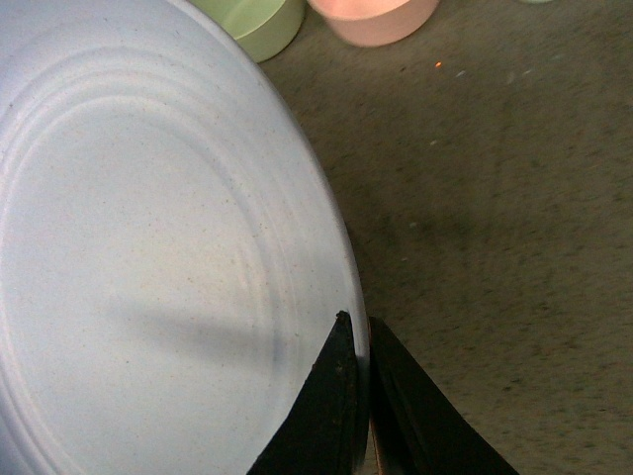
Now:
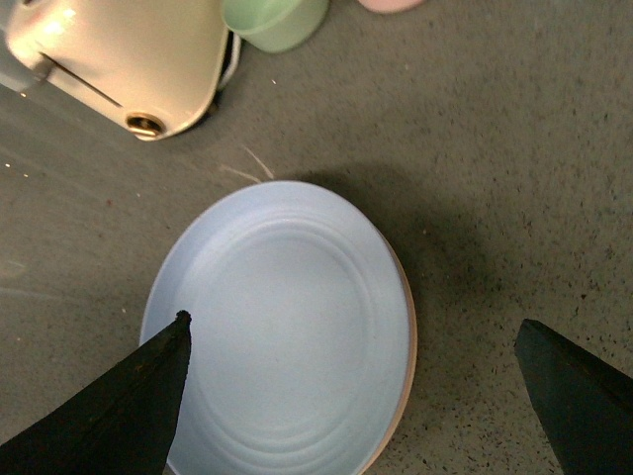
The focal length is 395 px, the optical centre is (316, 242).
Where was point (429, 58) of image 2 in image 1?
[396, 106]
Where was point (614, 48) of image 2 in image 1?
[576, 135]
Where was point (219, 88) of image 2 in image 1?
hidden
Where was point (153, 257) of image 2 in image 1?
hidden
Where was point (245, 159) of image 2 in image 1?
hidden
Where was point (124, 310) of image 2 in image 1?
hidden
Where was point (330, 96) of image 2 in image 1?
hidden
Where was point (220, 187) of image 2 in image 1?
hidden
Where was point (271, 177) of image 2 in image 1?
hidden
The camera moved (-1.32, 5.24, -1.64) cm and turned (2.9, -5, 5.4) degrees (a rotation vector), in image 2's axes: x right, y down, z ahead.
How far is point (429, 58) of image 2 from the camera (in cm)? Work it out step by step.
Match in image 1: (396, 106)
Lens distortion: small
Without the rotation = (396, 106) rotated by (-2.9, 5, -5.4) degrees = (419, 117)
Parallax in y = 117 − 58 = 59 px
Pixels from centre = 117 − 242 = -125 px
Depth = (focal length × move down − pixels from centre × move ahead) ÷ parallax = (395 × 5.24 − (-125) × (-1.64)) ÷ 59 = (2069.8 − 205) ÷ 59 = 1864.8 ÷ 59 = 31.6 cm
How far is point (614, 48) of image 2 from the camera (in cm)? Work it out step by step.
Match in image 1: (576, 135)
Lens distortion: small
Without the rotation = (576, 135) rotated by (-2.9, 5, -5.4) degrees = (613, 123)
Parallax in y = 123 − 48 = 75 px
Pixels from centre = 123 − 242 = -119 px
Depth = (focal length × move down − pixels from centre × move ahead) ÷ parallax = (395 × 5.24 − (-119) × (-1.64)) ÷ 75 = (2069.8 − 195.16) ÷ 75 = 1874.64 ÷ 75 = 25.0 cm
